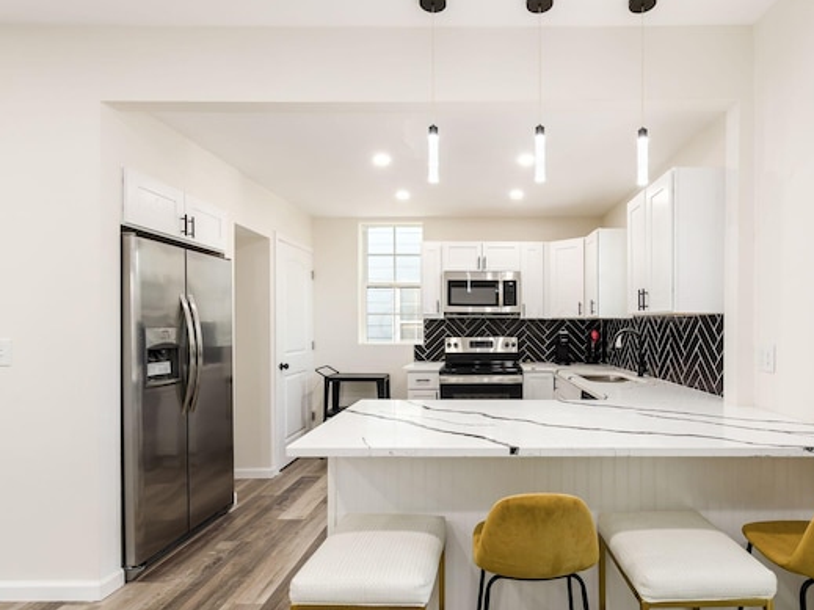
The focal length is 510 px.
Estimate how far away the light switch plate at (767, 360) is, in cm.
231.2
